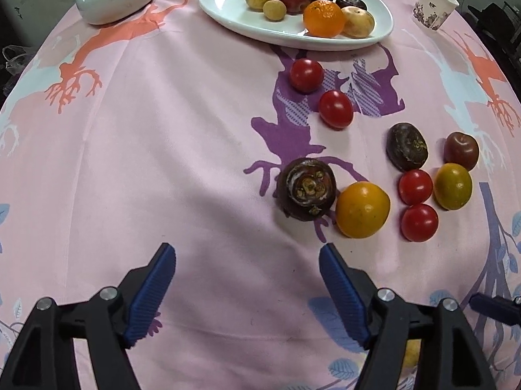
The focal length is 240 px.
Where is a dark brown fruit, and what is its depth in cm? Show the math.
Pixel: (305, 189)
Edge pixels: (298, 219), (314, 158)
Span in the image = √((314 - 298)² + (219 - 158)²) = 63 px
True span ≈ 4.2 cm
Distance = focal length · true span / span in the image = 240 · 4.2 / 63 = 16.0 cm
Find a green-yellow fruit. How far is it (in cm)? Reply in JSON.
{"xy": [453, 185], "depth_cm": 14.3}
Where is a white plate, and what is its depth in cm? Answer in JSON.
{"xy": [230, 8], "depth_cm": 25.1}
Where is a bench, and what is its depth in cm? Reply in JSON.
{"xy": [167, 129], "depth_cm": 19.3}
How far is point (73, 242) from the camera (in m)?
0.158
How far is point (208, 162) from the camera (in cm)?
18.2
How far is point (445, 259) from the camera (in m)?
0.149
